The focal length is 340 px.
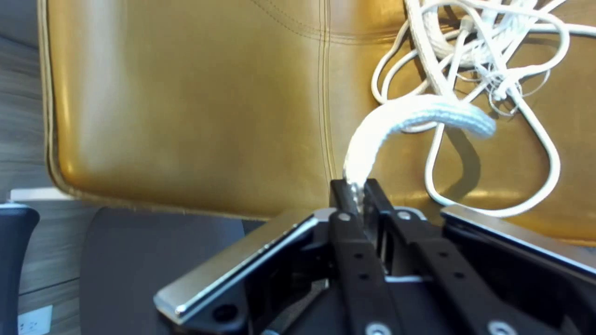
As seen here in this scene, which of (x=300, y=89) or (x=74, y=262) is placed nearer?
(x=300, y=89)

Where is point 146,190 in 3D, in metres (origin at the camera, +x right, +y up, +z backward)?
(-0.084, -0.013, -0.190)

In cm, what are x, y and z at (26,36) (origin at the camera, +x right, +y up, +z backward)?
(-67.7, 33.1, -85.6)

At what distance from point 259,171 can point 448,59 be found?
236 mm

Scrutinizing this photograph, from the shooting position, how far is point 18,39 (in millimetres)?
882

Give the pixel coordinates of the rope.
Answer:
(372, 135)

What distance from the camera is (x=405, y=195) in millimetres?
365

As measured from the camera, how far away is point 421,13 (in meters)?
0.367

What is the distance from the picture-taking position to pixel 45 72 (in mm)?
160

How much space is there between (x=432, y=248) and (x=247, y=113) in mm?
201

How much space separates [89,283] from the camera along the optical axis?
82.1 centimetres

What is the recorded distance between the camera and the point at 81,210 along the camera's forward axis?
108.1 centimetres

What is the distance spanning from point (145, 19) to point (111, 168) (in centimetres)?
9.1

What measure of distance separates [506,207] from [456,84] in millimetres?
134

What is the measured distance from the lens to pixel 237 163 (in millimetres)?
253

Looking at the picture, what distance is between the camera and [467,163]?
1.135ft

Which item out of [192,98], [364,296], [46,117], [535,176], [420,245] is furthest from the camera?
[535,176]

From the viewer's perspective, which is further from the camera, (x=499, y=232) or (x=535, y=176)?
(x=535, y=176)
